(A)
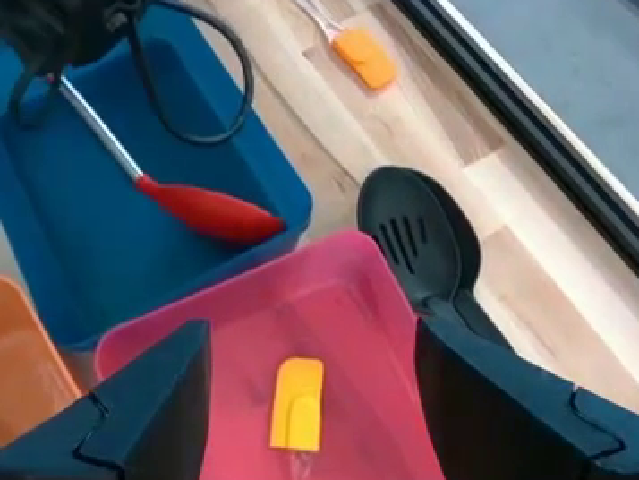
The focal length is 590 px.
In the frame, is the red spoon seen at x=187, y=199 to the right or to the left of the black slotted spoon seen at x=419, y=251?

left

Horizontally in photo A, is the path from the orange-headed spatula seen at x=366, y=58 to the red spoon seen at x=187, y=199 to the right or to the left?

left

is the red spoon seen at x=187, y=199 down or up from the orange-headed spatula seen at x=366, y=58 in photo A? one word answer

down

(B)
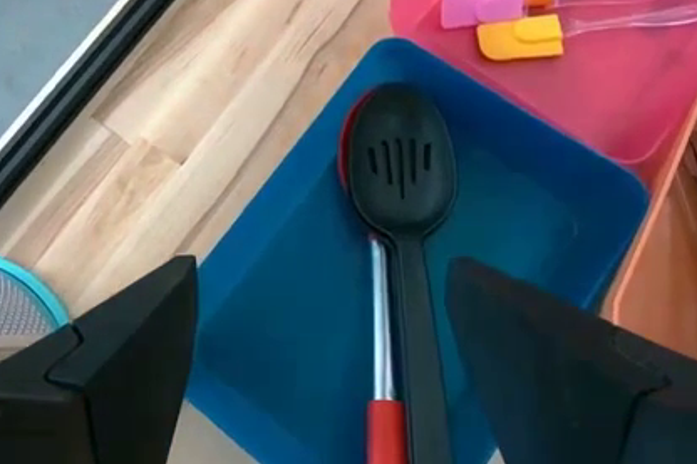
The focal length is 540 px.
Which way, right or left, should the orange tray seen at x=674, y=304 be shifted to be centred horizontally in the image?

left

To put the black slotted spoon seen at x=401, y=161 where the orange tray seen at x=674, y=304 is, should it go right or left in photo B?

right

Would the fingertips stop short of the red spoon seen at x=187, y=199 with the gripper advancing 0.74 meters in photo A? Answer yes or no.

No.

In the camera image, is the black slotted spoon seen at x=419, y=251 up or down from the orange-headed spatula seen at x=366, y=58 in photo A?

down

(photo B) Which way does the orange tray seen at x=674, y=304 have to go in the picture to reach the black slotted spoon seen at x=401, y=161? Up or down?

up

